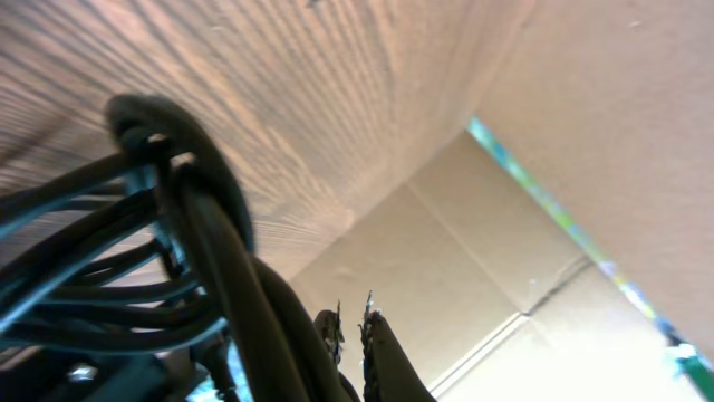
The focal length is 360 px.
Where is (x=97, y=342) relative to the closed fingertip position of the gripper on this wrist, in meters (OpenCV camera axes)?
(-0.095, 0.018, 0.036)

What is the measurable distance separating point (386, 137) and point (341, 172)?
0.08 metres

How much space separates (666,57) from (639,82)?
0.05 meters

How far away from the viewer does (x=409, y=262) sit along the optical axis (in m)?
0.91

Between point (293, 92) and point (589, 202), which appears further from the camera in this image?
point (589, 202)

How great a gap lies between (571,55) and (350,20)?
42.4 centimetres

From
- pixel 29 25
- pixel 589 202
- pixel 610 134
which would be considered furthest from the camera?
pixel 589 202

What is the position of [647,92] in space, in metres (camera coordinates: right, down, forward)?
(0.361, -0.136, 0.447)

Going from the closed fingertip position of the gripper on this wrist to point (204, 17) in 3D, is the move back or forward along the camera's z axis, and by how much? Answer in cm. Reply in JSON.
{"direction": "forward", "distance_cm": 5.7}

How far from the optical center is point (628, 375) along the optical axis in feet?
2.71

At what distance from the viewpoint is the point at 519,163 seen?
2.898 ft

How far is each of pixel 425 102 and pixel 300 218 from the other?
234 millimetres

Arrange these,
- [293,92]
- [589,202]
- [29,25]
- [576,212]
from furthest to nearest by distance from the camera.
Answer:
[576,212], [589,202], [293,92], [29,25]

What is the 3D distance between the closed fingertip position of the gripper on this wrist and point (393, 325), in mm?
847

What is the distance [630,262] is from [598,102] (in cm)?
42.7

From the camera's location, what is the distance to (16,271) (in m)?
0.10

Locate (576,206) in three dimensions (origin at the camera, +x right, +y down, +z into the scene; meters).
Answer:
(0.477, 0.010, 0.789)

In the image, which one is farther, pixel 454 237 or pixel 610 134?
pixel 454 237

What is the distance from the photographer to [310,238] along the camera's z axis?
0.68 metres

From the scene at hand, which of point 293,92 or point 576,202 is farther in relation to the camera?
point 576,202

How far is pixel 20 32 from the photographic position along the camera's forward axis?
113 mm

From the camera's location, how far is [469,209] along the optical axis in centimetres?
90.7

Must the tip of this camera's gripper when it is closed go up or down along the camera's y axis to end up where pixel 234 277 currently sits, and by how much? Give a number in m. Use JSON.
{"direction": "up", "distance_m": 0.019}

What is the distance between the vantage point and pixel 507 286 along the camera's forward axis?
875 millimetres

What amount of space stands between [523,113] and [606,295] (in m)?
0.50

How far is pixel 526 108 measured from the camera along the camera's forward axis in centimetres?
69.3

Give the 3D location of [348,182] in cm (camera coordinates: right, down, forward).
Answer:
(-1.4, -2.8, 54.3)
